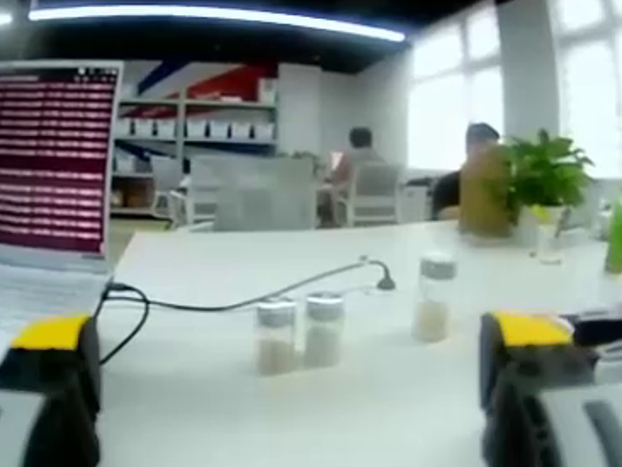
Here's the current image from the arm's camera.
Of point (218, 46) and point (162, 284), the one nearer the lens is point (162, 284).
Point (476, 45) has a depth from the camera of 290.2 cm.
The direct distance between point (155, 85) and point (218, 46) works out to 109.3 cm.
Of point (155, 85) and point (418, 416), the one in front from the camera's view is point (418, 416).
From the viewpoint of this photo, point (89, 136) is 32.8 cm away.
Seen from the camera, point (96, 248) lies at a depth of 33.3 cm.
